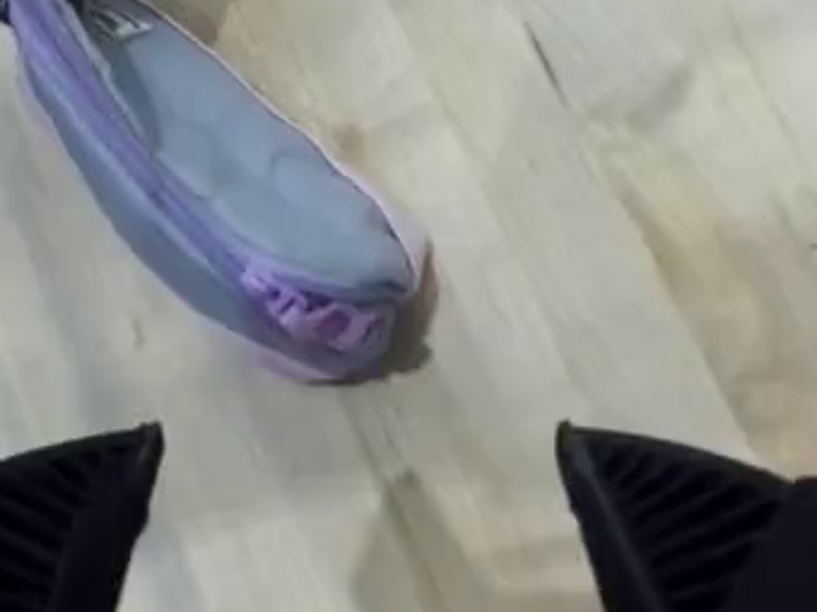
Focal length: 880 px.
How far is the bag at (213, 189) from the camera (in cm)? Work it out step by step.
True size ≈ 18.6 cm
Opposite edges: (5, 7), (391, 345)
Size in the image = √((391 − 5)² + (345 − 7)²) = 513 px
Depth = focal length × true size / size in the image = 880 × 18.6 / 513 = 31.9 cm
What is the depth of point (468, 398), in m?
0.357
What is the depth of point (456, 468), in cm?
35.7
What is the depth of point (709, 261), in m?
0.331
